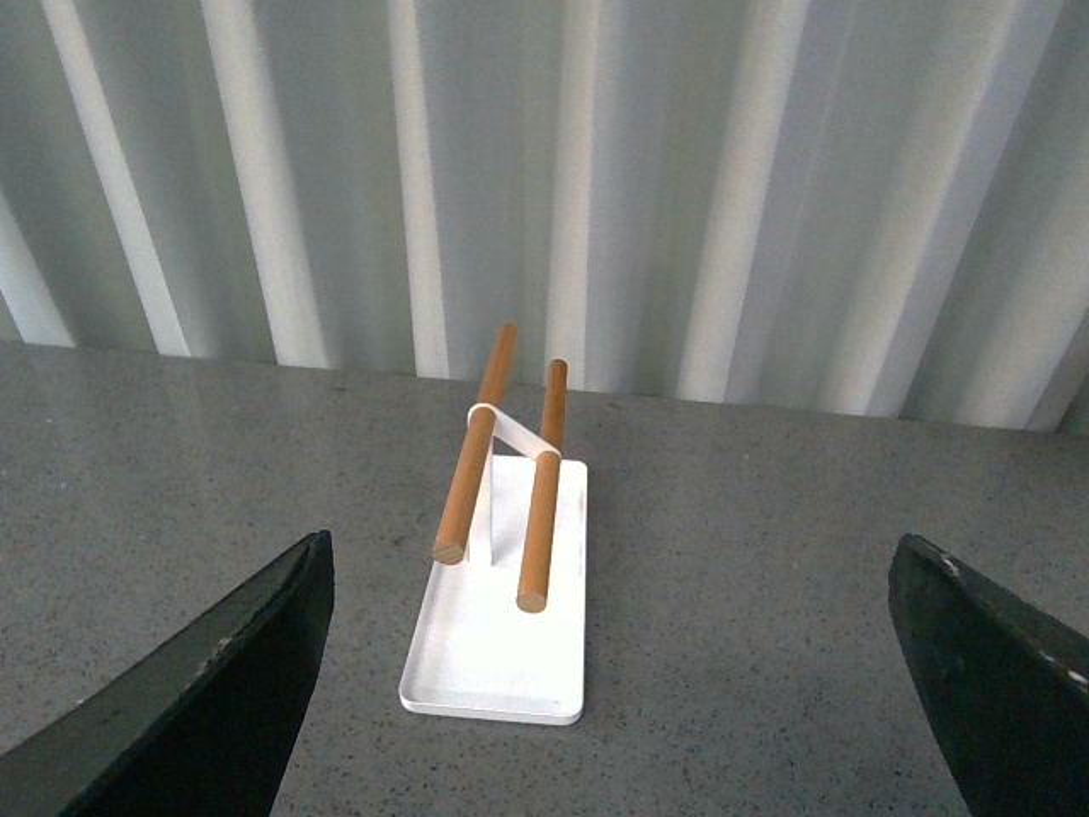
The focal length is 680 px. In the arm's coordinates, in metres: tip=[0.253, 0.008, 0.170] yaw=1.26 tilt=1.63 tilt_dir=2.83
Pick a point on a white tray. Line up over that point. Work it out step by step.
White tray: at (485, 659)
Spot straight below the gripper: below the image
Offset right in the image ≈ -0.038 m
Offset up in the image ≈ 0.228 m
Image right, in the arm's axes = (cos(yaw), sin(yaw)) = (cos(1.26), sin(1.26)) = (0.306, 0.952)
Image up, in the arm's axes = (-sin(yaw), cos(yaw)) = (-0.952, 0.306)
Move = offset right × image right + offset up × image up = -0.038 × (0.306, 0.952) + 0.228 × (-0.952, 0.306) = (-0.229, 0.034) m
Target = tip + move = (0.253, 0.008) + (-0.229, 0.034) = (0.024, 0.042) m
Length of the move = √((-0.229)² + 0.034²) = 0.232 m
Lined up to begin with (within 0.02 m)? 0.232 ≥ 0.02, so no
